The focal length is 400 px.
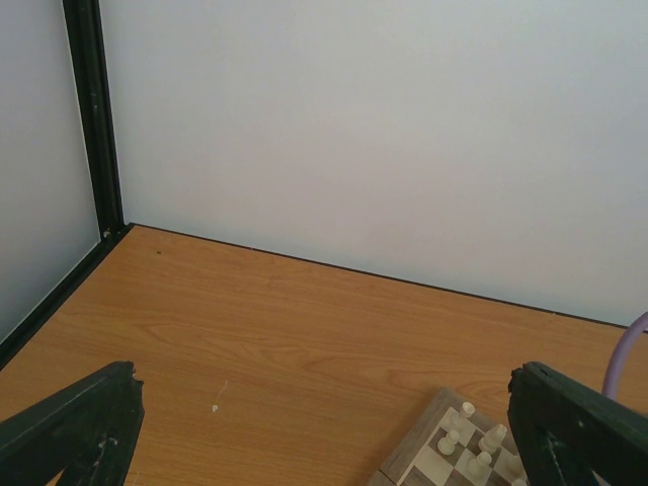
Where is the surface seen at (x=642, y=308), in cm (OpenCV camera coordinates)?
(56.0, 11.2, 68.2)

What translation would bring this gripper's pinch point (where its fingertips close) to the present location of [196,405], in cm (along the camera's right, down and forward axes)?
(-13.3, 13.6, 32.2)

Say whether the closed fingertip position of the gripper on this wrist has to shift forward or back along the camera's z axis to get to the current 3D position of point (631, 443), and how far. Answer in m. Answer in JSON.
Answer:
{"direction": "back", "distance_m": 0.037}

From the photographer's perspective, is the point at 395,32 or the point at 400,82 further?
the point at 400,82

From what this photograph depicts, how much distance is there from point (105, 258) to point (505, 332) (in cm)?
60.9

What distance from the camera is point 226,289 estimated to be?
57.0 cm

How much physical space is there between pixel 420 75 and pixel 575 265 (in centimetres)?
41.0

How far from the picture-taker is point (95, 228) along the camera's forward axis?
647mm

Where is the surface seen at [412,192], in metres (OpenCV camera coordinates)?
(0.138, -0.077, 0.598)

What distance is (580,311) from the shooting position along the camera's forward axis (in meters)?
0.70

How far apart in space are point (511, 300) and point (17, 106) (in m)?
0.77

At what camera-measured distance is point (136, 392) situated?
93mm

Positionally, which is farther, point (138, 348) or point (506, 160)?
point (506, 160)

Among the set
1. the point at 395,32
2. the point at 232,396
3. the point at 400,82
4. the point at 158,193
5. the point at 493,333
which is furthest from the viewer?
the point at 158,193

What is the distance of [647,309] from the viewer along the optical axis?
0.68 m

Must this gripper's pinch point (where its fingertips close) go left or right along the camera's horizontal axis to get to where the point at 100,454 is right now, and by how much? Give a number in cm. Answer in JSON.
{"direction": "left", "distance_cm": 4.7}

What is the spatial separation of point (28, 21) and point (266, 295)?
0.42 m

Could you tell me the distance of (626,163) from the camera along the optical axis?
54.3 cm

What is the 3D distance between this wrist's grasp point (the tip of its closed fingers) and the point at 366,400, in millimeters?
401

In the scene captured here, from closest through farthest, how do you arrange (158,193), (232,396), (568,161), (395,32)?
(232,396) < (395,32) < (568,161) < (158,193)

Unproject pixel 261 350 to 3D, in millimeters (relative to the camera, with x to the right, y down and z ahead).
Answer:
(-73, 132, 492)

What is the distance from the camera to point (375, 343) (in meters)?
0.54

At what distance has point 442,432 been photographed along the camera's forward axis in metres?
0.42

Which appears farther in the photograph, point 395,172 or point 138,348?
point 395,172

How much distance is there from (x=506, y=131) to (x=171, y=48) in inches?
18.05

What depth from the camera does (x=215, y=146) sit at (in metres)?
0.58

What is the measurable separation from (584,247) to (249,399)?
55.8 cm
